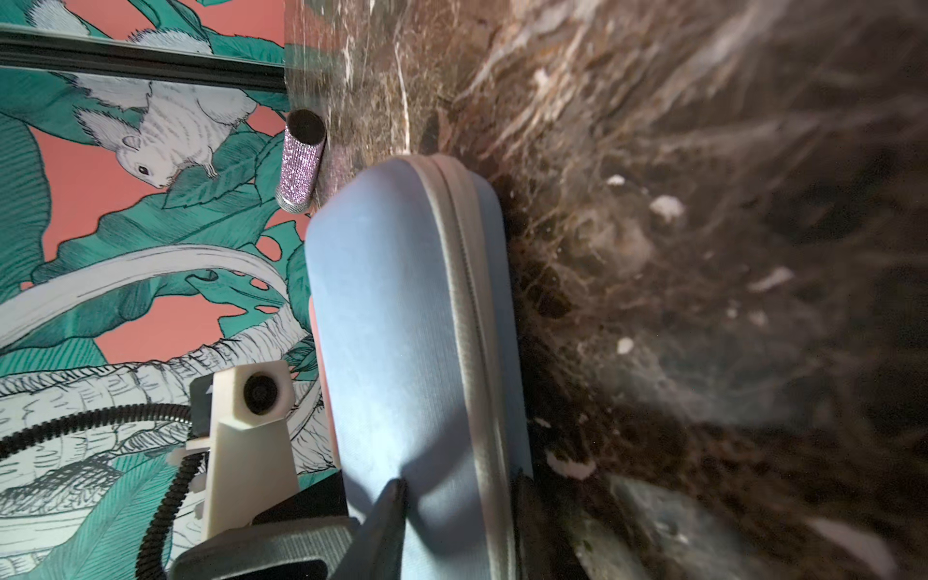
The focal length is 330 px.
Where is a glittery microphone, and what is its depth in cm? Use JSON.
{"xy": [304, 134], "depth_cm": 32.5}
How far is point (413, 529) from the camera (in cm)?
8.9
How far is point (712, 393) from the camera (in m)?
0.060
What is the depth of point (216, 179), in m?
0.551
